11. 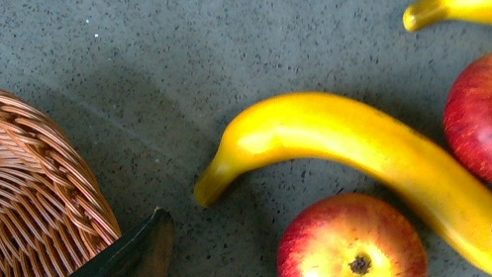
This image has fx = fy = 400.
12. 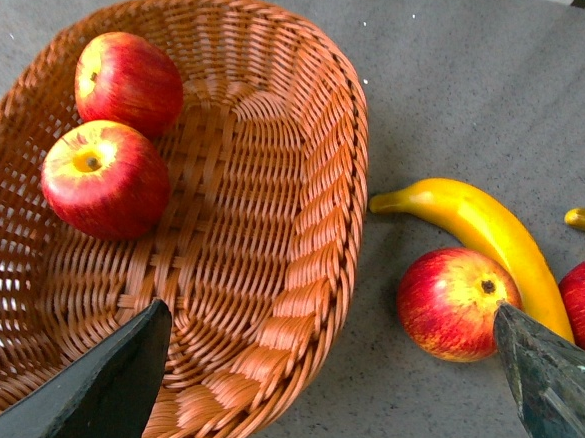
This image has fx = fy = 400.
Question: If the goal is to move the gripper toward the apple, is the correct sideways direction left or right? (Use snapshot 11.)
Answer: right

